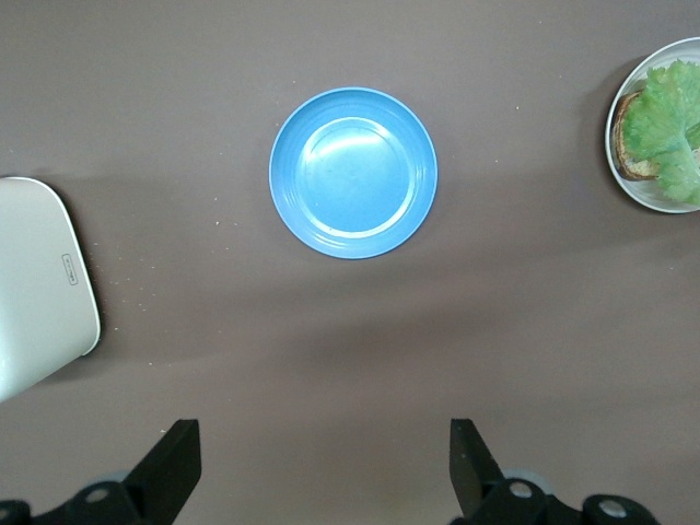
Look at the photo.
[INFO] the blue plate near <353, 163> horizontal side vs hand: right
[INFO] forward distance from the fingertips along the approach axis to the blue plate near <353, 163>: 36.2 centimeters
